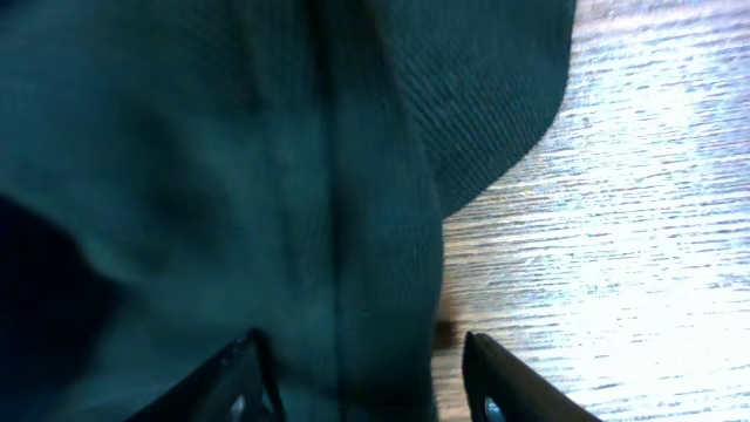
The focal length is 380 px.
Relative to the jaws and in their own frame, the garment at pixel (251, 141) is 2.9 cm left, 4.8 cm up and 1.9 cm forward.
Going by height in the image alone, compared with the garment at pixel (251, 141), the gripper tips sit lower.
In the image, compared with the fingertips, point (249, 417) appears lower.
